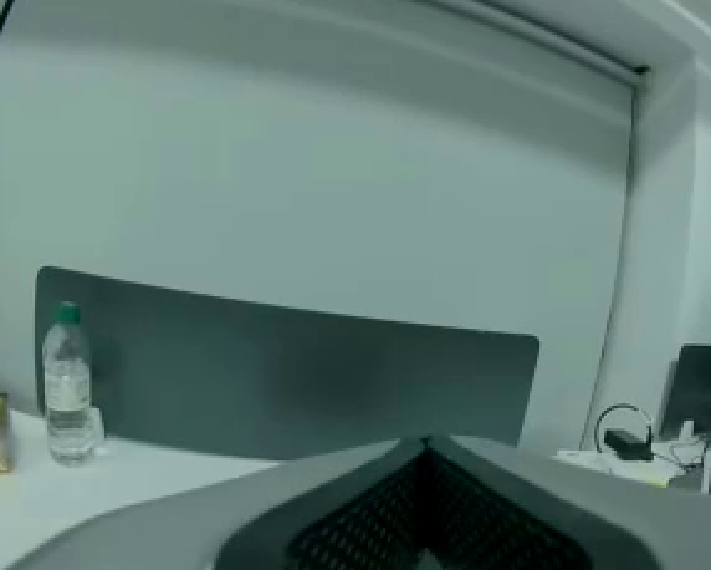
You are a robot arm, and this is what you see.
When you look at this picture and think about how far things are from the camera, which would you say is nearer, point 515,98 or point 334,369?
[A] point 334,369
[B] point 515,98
A
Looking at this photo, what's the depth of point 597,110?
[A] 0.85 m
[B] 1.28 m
A
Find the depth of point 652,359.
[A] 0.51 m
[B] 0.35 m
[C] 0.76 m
C
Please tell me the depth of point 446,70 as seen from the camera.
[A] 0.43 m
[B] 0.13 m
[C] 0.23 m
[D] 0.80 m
D
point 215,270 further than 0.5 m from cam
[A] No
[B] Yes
B
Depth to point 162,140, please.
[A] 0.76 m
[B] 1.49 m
A
